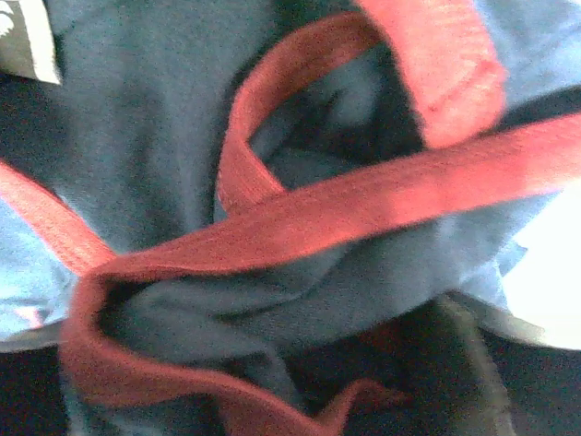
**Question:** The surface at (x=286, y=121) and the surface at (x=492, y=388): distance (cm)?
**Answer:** distance from the surface at (x=286, y=121) to the surface at (x=492, y=388) is roughly 8.8 cm

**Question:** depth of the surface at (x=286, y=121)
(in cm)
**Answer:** Seen from the camera, the surface at (x=286, y=121) lies at a depth of 11.4 cm.

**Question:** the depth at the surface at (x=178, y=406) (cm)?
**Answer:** The photo places the surface at (x=178, y=406) at a depth of 8.0 cm.

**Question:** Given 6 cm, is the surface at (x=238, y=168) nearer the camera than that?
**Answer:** no

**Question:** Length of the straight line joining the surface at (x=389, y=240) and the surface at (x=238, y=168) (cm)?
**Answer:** Straight-line distance, the surface at (x=389, y=240) to the surface at (x=238, y=168): 4.5 cm.

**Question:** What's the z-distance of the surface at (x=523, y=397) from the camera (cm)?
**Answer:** The depth of the surface at (x=523, y=397) is 6.0 cm.

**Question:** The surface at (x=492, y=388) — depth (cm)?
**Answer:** From the viewpoint of this photo, the surface at (x=492, y=388) is 6.9 cm away.

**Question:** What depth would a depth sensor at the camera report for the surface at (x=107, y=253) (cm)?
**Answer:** The camera sees the surface at (x=107, y=253) at a depth of 12.8 cm.

